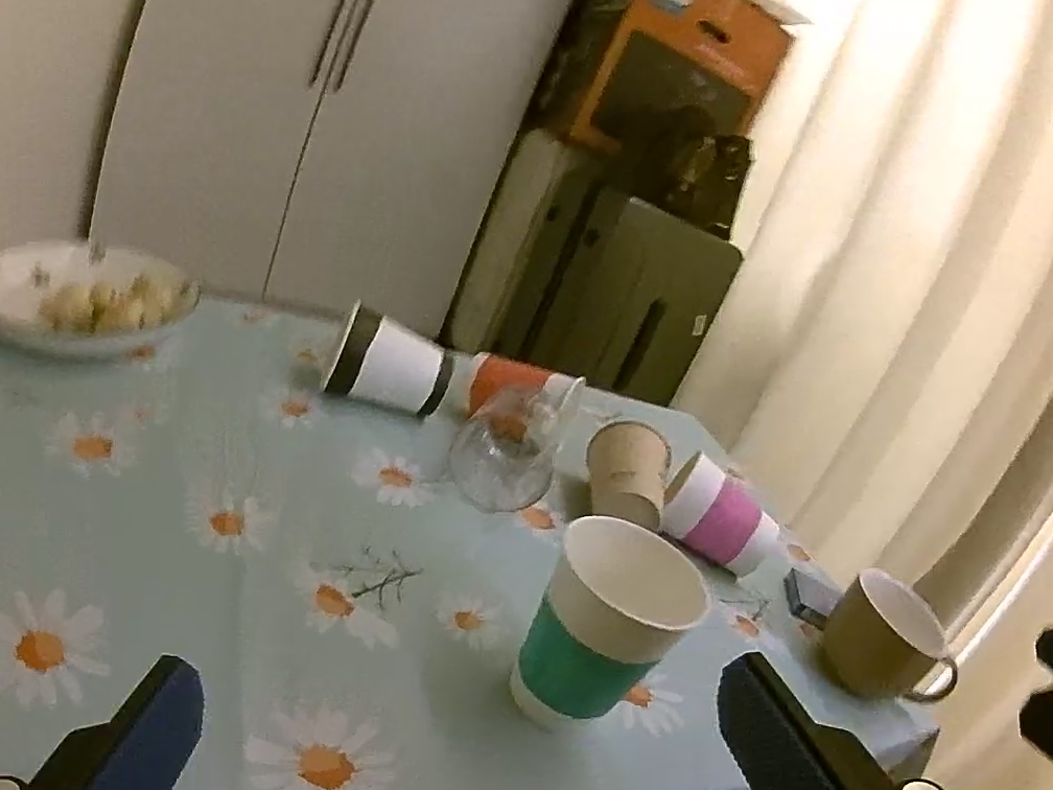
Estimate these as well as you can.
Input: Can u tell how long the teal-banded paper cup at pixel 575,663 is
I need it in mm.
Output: 100 mm
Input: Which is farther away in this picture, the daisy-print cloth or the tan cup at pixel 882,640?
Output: The tan cup
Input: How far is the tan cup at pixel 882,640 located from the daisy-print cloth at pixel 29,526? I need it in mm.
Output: 541 mm
